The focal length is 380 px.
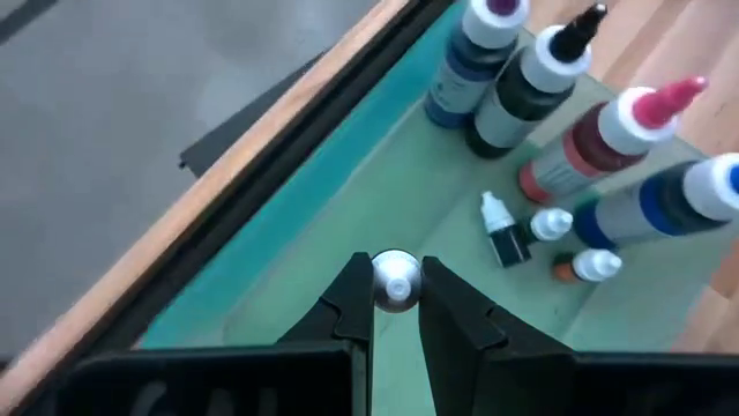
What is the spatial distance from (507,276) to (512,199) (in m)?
0.053

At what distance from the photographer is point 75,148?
3.605ft

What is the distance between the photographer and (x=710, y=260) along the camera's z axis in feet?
0.824

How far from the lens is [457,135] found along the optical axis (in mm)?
264

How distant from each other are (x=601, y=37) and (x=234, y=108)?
1071 millimetres

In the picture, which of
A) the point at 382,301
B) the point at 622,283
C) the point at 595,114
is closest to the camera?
the point at 382,301

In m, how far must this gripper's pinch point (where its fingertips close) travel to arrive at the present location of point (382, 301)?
0.014

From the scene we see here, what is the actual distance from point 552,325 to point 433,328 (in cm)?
18.6

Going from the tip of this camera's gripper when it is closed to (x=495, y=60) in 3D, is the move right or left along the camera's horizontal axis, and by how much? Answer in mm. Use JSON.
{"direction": "right", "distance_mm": 53}

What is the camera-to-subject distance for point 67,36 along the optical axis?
3.890ft

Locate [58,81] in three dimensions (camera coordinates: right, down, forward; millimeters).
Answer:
(-974, -403, 1147)

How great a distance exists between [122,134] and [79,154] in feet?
0.440

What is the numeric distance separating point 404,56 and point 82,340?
26.9 centimetres

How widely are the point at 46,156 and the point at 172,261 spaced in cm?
122.1

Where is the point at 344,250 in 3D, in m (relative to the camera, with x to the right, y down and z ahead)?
(-0.018, 0.025, 0.240)

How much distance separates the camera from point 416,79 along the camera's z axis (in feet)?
0.890

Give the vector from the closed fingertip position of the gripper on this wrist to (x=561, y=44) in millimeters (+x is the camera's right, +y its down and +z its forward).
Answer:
(73, -92, 53)

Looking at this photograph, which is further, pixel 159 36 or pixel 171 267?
pixel 159 36

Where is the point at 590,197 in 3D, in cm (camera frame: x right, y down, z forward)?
(15.1, -1.0, 25.8)

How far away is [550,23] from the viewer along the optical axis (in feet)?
0.953

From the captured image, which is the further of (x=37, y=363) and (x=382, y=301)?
(x=37, y=363)

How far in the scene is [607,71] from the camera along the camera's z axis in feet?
0.933

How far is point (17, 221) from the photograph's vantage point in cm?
104.1

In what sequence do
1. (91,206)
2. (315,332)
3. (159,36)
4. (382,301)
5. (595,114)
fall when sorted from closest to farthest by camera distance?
(315,332) → (382,301) → (595,114) → (91,206) → (159,36)

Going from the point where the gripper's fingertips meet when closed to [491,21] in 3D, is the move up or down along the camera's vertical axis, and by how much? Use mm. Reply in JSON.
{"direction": "up", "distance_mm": 107}

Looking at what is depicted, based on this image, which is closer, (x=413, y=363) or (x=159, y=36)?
(x=413, y=363)

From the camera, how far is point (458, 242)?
245 millimetres
